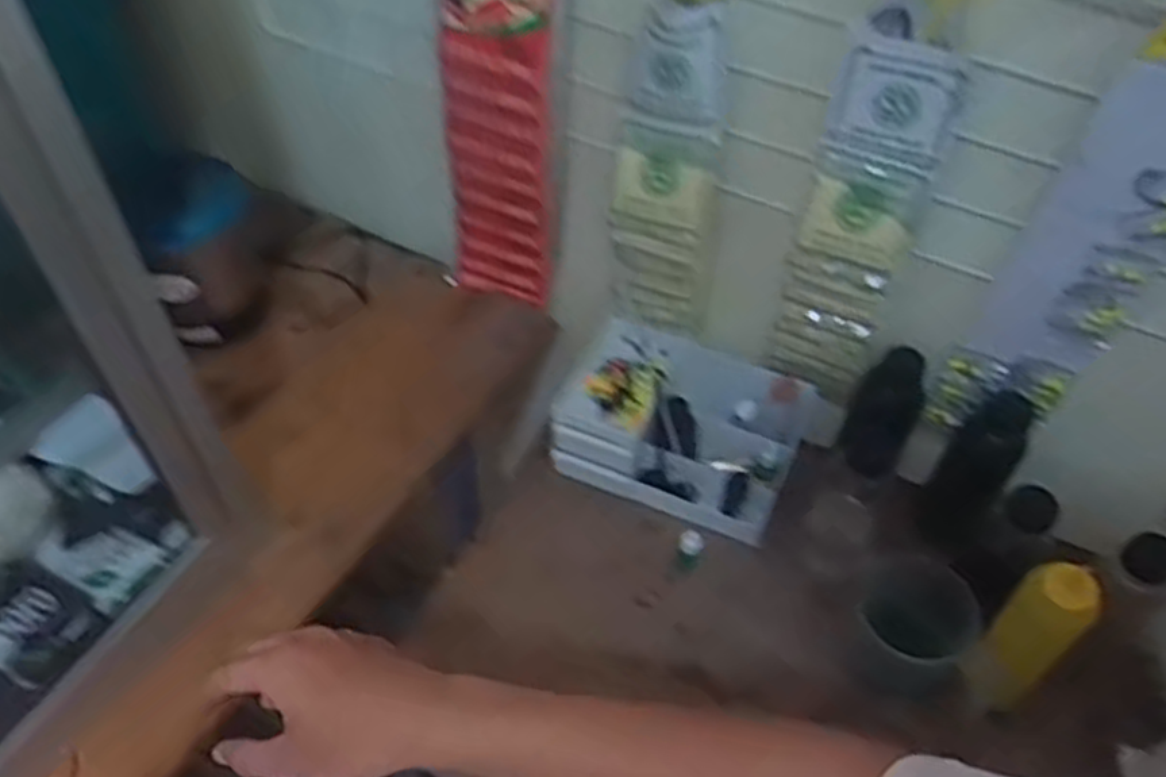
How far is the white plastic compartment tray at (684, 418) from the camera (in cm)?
99.1
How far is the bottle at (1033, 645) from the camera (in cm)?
81.3
